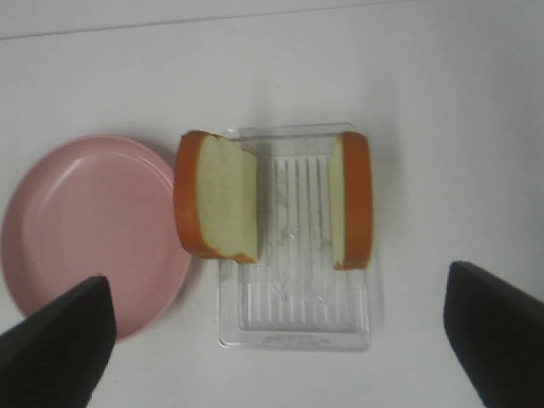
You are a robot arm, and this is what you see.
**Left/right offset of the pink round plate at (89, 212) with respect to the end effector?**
Left 189 mm.

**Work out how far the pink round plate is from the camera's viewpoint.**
About 459 mm.

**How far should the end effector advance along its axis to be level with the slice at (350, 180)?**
About 182 mm.

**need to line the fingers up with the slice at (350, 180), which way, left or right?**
Right.

